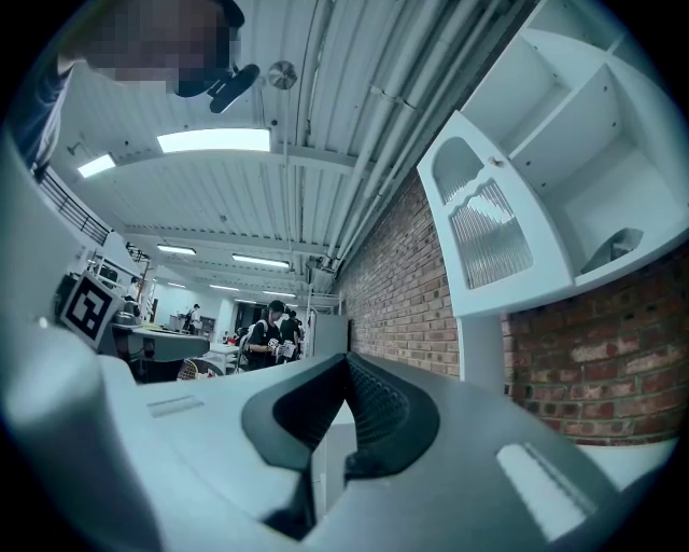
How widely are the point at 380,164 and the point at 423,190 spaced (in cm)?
41.5

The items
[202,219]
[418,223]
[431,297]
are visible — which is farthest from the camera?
[202,219]

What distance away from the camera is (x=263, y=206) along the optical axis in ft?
6.83

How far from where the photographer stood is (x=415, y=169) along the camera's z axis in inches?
43.64

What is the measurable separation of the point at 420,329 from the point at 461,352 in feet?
2.03

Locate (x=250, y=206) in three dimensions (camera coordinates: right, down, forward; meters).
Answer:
(-1.391, -0.996, 2.075)

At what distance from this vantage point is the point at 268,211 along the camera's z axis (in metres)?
2.20

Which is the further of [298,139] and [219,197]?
[219,197]

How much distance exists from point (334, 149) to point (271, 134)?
0.64 meters

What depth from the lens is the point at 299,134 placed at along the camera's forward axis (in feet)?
3.87

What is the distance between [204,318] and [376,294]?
4428mm

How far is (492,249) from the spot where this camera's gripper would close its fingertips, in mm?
413

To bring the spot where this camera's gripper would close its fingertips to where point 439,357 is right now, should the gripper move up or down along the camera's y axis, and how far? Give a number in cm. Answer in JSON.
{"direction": "down", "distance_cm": 38.7}

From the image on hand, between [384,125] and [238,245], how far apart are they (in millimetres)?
2923

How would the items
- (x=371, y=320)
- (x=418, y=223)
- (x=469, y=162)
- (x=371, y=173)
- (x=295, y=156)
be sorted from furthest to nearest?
(x=371, y=320) > (x=371, y=173) > (x=295, y=156) > (x=418, y=223) > (x=469, y=162)

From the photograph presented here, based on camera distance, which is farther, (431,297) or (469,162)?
(431,297)

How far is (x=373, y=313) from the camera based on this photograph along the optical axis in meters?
1.67

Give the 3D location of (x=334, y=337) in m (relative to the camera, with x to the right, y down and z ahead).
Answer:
(-0.165, 0.885, 2.206)

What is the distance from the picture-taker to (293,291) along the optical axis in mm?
3887

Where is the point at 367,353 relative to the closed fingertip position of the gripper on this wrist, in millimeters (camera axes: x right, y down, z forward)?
(241, 791, 1553)

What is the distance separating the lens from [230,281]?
3.61 m

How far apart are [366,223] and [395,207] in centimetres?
61.3

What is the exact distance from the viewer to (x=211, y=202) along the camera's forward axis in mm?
1919

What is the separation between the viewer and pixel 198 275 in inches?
136.45

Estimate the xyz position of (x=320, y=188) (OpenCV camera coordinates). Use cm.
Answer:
(-31.1, -105.1, 182.8)

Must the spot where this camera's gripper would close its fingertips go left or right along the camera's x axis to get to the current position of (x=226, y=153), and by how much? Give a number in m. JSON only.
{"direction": "left", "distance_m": 1.122}
